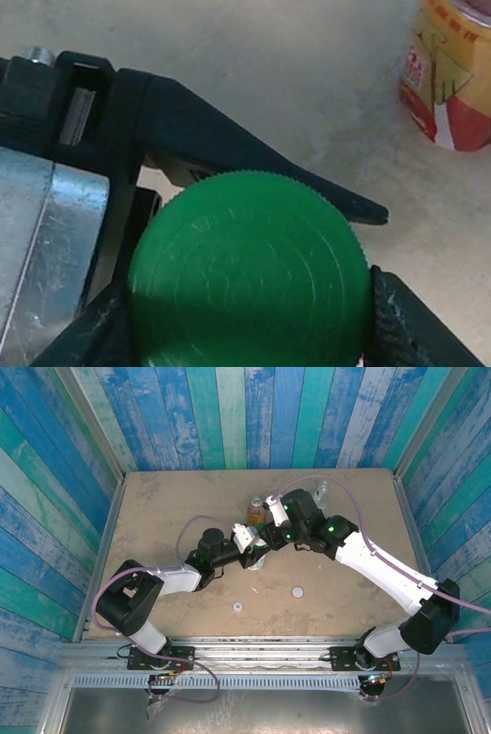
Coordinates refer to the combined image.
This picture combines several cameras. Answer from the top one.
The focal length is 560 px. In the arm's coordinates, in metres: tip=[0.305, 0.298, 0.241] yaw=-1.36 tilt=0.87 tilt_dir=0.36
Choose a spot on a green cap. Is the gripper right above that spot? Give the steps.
Green cap: at (249, 297)
Going straight down, the gripper lands at: (253, 304)
Offset right in the picture ≈ 0.001 m
Offset up in the picture ≈ 0.001 m
Picture right, in the arm's axes = (cos(yaw), sin(yaw)) = (cos(-1.36), sin(-1.36)) = (0.209, -0.978)
Picture up, in the arm's axes = (-sin(yaw), cos(yaw)) = (0.978, 0.209)
Move = offset right × picture right + offset up × picture up = 0.001 × (0.209, -0.978) + 0.001 × (0.978, 0.209) = (0.001, -0.001) m
Goal = tip + move = (0.305, 0.298) + (0.001, -0.001) = (0.306, 0.297) m
Distance to move = √(0.001² + (-0.001)²) = 0.001 m
Lined up (within 0.02 m)? 0.001 < 0.02, so yes
